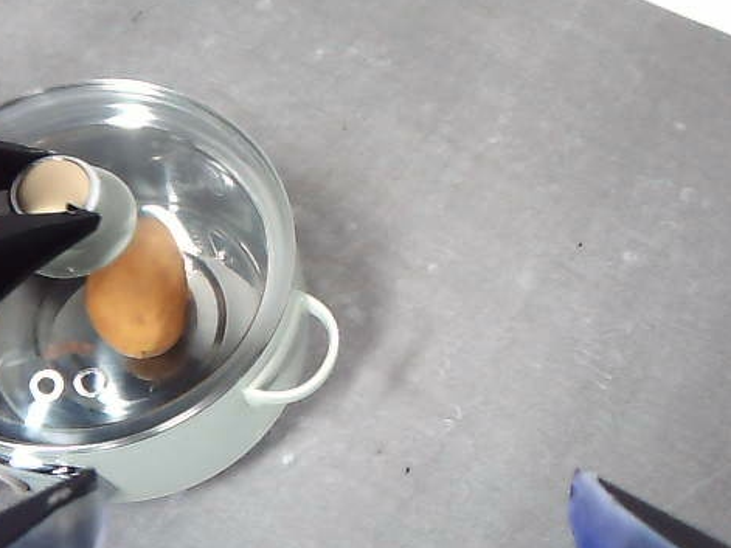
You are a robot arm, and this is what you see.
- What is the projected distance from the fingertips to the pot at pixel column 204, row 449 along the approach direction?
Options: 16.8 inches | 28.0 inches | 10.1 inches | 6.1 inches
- 10.1 inches
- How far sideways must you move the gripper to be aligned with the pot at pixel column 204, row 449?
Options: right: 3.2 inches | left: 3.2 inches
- left: 3.2 inches
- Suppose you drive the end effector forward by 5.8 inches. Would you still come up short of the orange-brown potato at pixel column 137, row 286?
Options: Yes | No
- Yes
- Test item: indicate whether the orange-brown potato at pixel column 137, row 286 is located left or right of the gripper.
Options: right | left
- left
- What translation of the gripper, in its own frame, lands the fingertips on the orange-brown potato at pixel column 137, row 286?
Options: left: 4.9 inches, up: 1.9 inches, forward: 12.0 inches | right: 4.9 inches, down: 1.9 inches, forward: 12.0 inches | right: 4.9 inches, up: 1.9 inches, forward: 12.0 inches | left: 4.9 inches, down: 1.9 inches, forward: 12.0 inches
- left: 4.9 inches, down: 1.9 inches, forward: 12.0 inches
